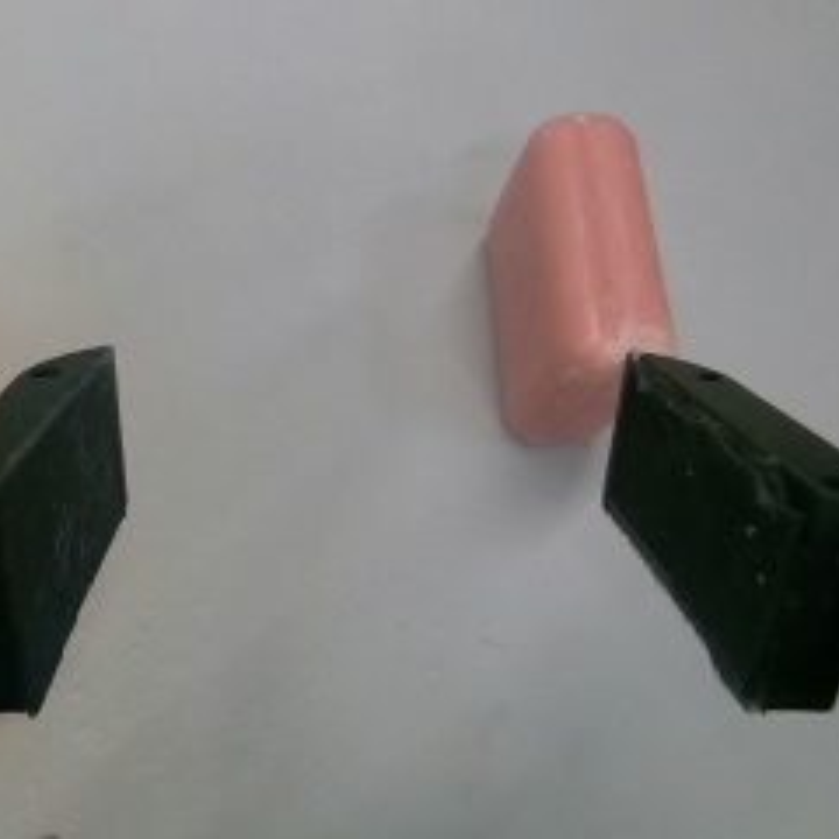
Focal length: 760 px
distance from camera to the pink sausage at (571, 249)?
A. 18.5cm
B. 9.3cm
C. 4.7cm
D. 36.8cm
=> A
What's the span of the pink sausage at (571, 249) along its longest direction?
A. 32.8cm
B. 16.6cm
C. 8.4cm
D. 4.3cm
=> C
